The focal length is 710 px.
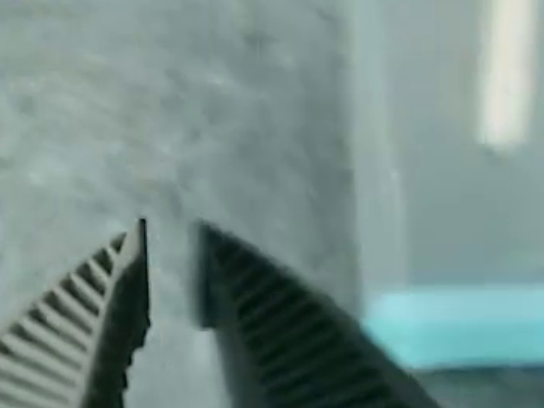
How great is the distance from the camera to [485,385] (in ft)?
0.586

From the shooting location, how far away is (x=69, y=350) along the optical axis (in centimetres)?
9.7

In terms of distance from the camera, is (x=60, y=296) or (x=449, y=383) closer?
(x=60, y=296)

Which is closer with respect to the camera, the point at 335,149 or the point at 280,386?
the point at 280,386

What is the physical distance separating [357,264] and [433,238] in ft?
0.068

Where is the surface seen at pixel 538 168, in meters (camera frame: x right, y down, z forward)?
(0.068, -0.009, 0.186)

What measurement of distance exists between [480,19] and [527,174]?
0.140ft

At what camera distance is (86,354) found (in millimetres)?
96

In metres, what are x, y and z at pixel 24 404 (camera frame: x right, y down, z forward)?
(-0.030, 0.024, 0.087)

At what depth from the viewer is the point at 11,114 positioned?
0.190m

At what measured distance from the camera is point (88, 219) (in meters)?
0.187

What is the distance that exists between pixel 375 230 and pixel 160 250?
0.057 metres

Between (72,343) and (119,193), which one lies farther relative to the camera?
(119,193)

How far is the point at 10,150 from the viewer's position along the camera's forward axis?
0.620ft

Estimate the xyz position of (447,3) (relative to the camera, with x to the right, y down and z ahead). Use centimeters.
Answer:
(4.7, -5.4, 19.1)

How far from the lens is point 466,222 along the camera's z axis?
186 mm

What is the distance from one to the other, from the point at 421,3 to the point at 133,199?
94 millimetres

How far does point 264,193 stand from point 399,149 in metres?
0.037

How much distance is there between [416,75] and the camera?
0.189 meters

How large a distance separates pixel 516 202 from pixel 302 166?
0.055 metres

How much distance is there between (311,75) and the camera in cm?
19.1
